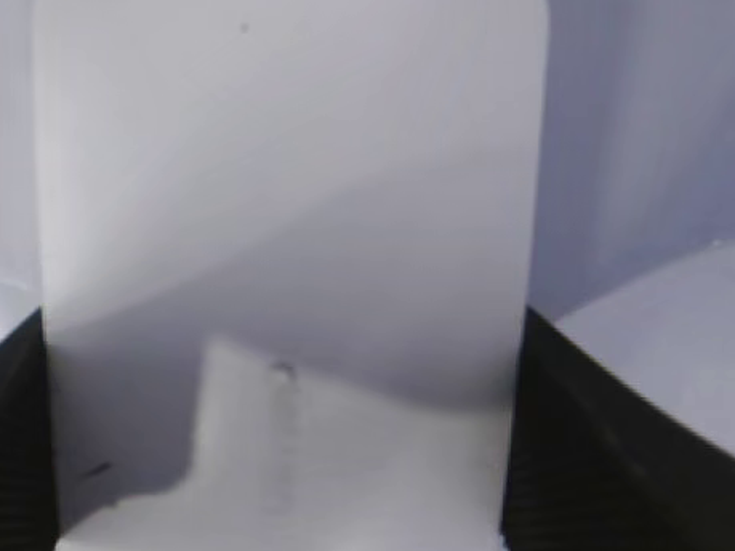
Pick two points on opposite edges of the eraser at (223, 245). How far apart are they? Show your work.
Actual size: about 6.0 cm
Endpoints: (40, 245), (530, 245)
Size in the image = 530 - 40 = 490 px
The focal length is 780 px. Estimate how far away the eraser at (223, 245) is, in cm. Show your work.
Distance from the camera = focal length * actual size / size in the image = 780 * 6.0 / 490 = 9.6 cm
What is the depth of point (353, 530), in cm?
10.5
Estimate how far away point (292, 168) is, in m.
0.09
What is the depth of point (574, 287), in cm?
13.9
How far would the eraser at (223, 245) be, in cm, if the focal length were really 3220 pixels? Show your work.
Distance from the camera = focal length * actual size / size in the image = 3220 * 6.0 / 490 = 39.4 cm
